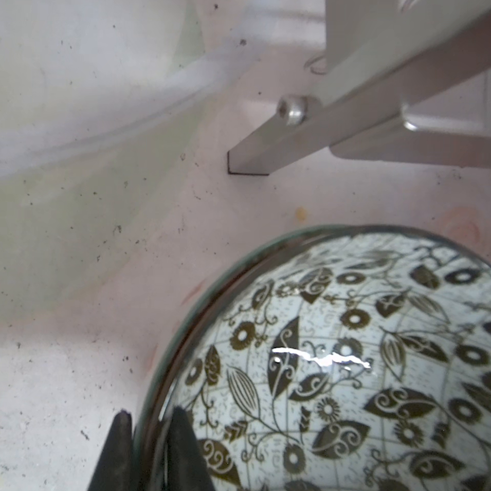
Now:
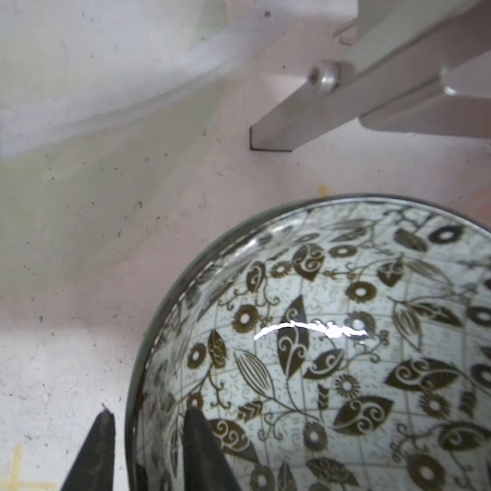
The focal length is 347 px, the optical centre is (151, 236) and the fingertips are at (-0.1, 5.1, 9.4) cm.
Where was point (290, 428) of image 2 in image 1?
[271, 449]
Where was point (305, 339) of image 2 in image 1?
[294, 361]
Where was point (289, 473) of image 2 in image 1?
out of view
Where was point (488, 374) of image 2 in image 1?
[466, 408]
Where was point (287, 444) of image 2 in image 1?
[268, 465]
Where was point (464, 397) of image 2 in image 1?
[438, 428]
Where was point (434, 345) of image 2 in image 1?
[415, 376]
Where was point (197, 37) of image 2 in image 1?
[175, 65]
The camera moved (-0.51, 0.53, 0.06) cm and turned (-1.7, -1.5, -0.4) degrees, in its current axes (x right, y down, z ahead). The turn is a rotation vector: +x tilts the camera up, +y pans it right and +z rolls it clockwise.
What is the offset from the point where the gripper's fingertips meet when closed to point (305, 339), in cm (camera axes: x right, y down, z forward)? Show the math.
Same point in image 1: (294, 361)
Lens distortion: small, but non-square pixels can throw off triangulation
Estimated depth ≈ 13.2 cm
Right of the camera ≈ 5.9 cm
Down from the camera ≈ 3.7 cm
Offset = (right, down, depth) - fingertips = (5.9, 3.7, 13.2) - (-0.1, 5.1, 9.4) = (6.0, -1.4, 3.8) cm
Would closing now pinch that exact spot? no
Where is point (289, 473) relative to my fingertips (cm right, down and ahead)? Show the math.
Same point in image 1: out of view, so can't triangulate
Estimated depth ≈ 12.7 cm
Right of the camera ≈ 5.1 cm
Down from the camera ≈ 8.1 cm
Offset = (right, down, depth) - fingertips = (5.1, 8.1, 12.7) - (-0.1, 5.1, 9.4) = (5.2, 3.0, 3.3) cm
Would closing now pinch that exact spot? no
